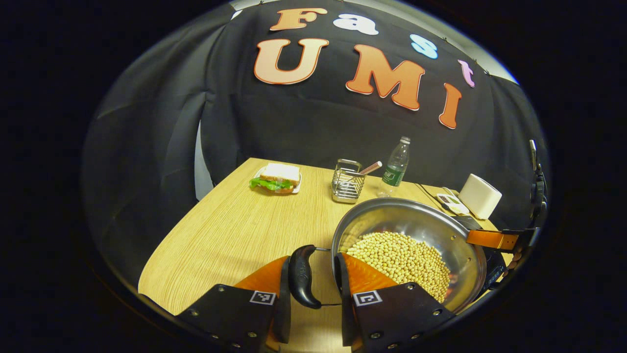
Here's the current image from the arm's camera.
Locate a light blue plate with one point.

I don't see any light blue plate in this image.

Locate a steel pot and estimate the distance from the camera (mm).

(417, 220), 249 mm

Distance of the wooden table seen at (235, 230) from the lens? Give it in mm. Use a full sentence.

From the lens, the wooden table seen at (235, 230) is about 257 mm away.

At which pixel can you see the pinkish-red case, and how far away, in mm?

I can't tell, because I don't see any pinkish-red case.

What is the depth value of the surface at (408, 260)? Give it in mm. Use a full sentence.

In camera coordinates, the surface at (408, 260) has a depth of 189 mm.

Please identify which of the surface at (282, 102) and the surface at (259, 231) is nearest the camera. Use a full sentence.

Weighing the surface at (282, 102) against the surface at (259, 231) for camera distance, the nearer is the surface at (259, 231).

